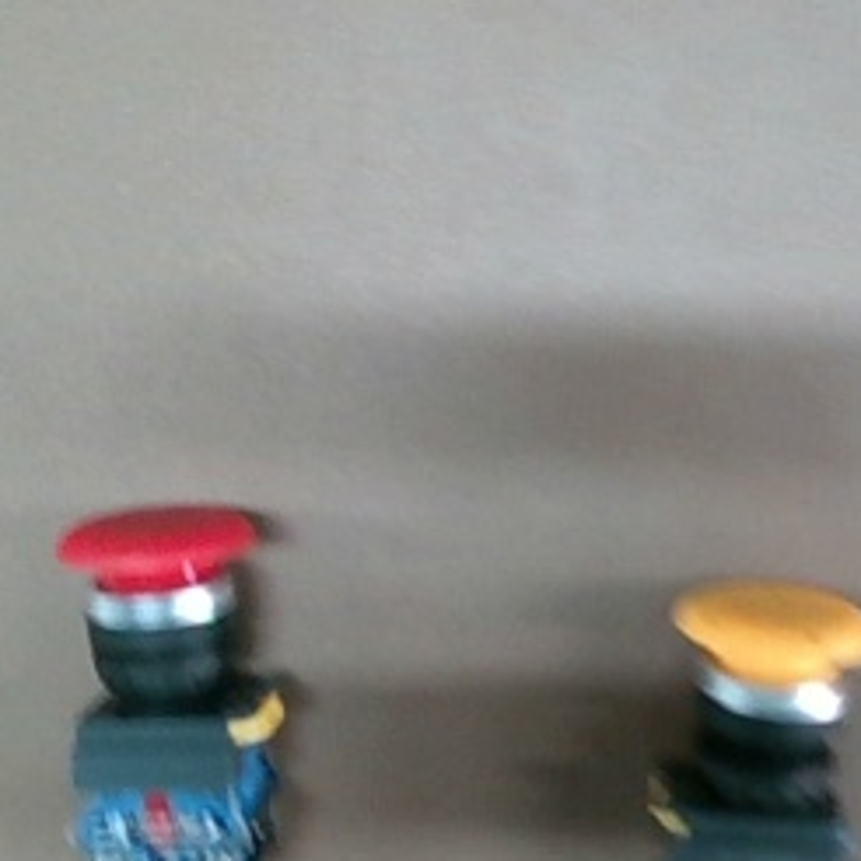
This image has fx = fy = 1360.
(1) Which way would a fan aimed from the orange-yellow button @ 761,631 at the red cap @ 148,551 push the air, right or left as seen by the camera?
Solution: Left
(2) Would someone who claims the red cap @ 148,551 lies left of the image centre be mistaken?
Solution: No
